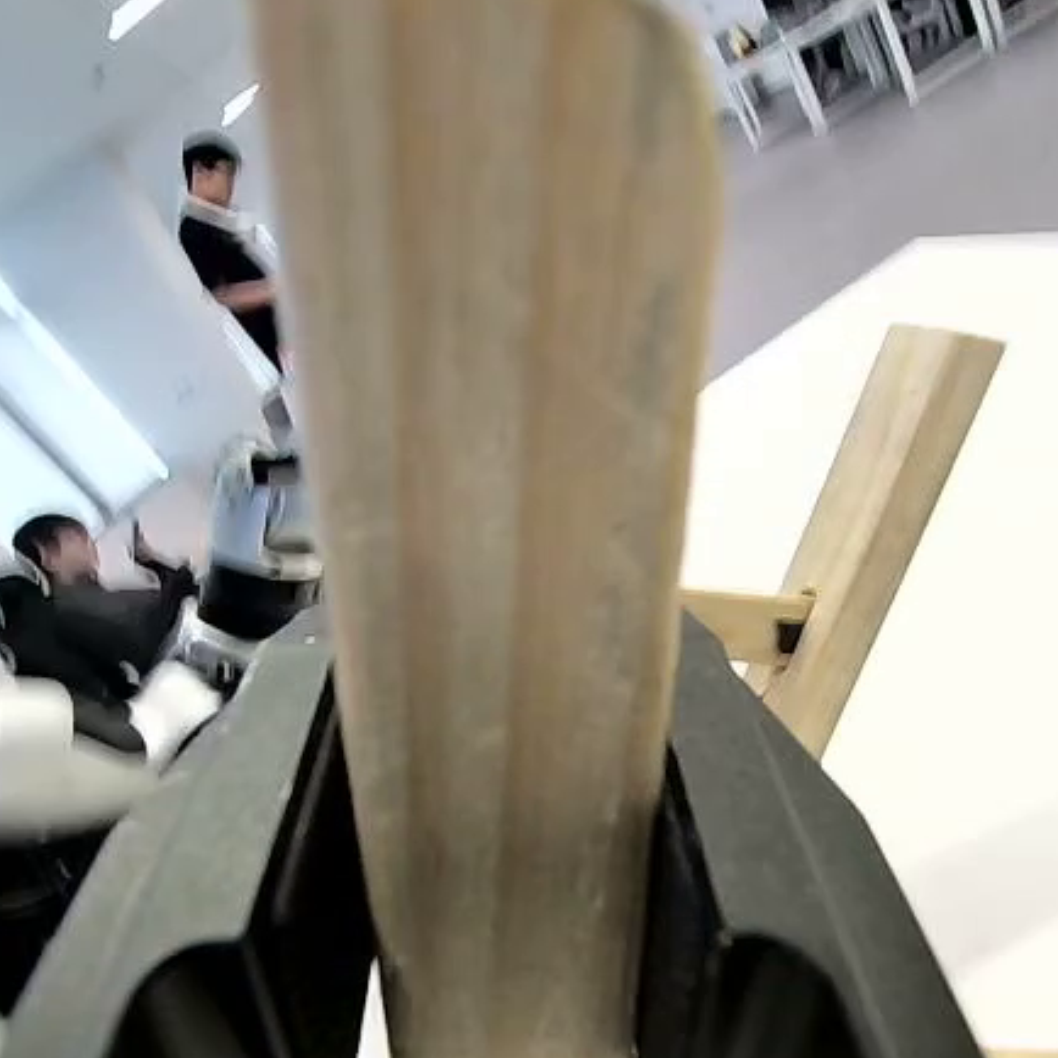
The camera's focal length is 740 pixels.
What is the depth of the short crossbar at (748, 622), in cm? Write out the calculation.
Actual size ≈ 1.7 cm
Opposite edges: (748, 661), (749, 593)
Apparent size = √((749 − 748)² + (661 − 593)²) = 68 px
Depth = focal length × actual size ÷ apparent size = 740 × 1.7 ÷ 68 = 18.5 cm
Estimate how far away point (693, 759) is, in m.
0.06
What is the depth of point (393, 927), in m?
0.06
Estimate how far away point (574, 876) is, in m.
0.06
